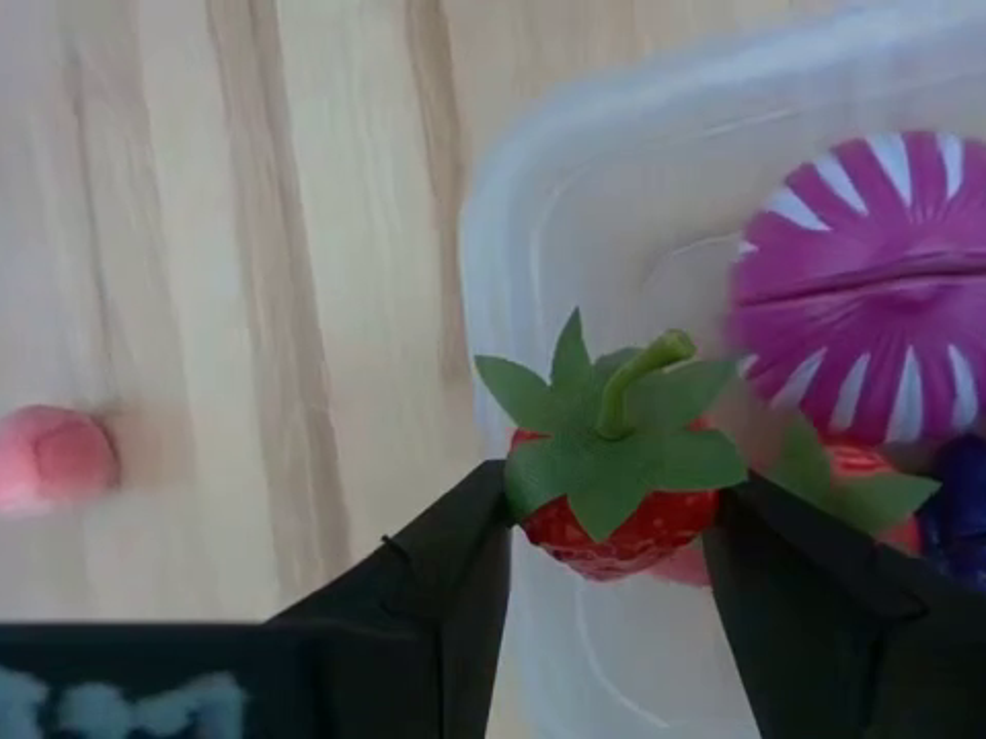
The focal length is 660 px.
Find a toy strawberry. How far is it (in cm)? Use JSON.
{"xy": [623, 462], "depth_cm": 8.6}
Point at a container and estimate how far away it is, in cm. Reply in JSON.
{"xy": [623, 185], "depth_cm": 15.7}
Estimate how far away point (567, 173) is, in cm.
16.0
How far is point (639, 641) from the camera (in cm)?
16.0
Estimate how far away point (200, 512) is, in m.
0.191
